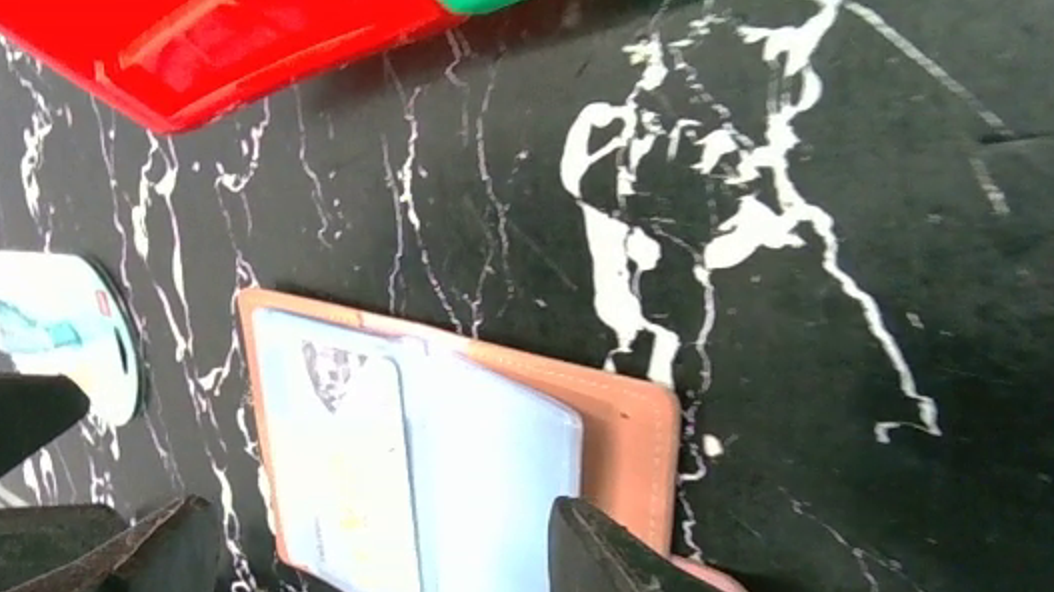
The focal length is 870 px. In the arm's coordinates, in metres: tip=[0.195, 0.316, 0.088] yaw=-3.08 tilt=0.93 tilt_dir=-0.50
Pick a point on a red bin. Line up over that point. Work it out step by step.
Red bin: at (181, 15)
Where the gripper would land: (610, 407)
Error right in the image ≈ -0.093 m
Error up in the image ≈ 0.079 m
Image right, in the arm's axes = (cos(yaw), sin(yaw)) = (cos(-3.08), sin(-3.08)) = (-0.998, -0.062)
Image up, in the arm's axes = (-sin(yaw), cos(yaw)) = (0.062, -0.998)
Move = error right * image right + error up * image up = -0.093 * (-0.998, -0.062) + 0.079 * (0.062, -0.998) = (0.098, -0.073) m
New position = tip + move = (0.195, 0.316) + (0.098, -0.073) = (0.293, 0.243) m
Length of the move = sqrt(0.098^2 + (-0.073)^2) = 0.122 m
Lined up to begin with (within 0.02 m)? 0.122 >= 0.02, so no
